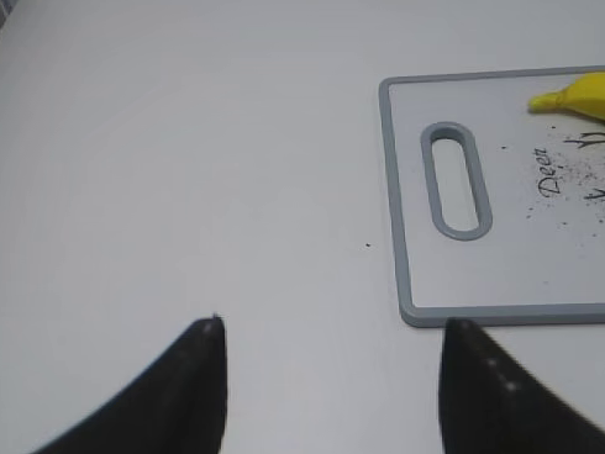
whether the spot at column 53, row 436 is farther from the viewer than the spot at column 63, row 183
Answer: no
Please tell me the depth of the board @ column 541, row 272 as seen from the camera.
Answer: 380 mm.
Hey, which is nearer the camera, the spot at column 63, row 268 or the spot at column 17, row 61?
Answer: Closer: the spot at column 63, row 268
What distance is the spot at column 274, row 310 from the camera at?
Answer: Somewhere near 387 mm.
